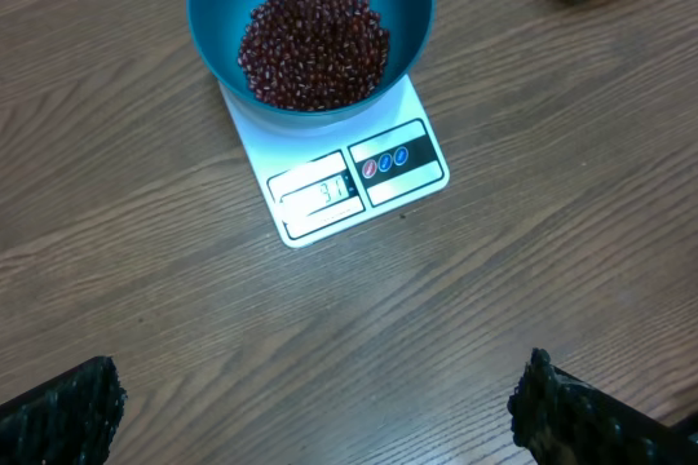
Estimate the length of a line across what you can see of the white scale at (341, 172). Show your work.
Real size: about 15.1 cm
Edges: (254, 169), (421, 102)
Size in the image = sqrt((421 - 254)^2 + (169 - 102)^2) = 180 px
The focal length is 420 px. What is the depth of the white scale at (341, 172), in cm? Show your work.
Depth = focal length * real size / size in the image = 420 * 15.1 / 180 = 35.2 cm
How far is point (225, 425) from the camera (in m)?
0.34
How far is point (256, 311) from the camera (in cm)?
35.5
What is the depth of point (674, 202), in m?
0.37
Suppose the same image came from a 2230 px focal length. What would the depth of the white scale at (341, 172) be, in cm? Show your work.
Depth = focal length * real size / size in the image = 2230 * 15.1 / 180 = 187.1 cm
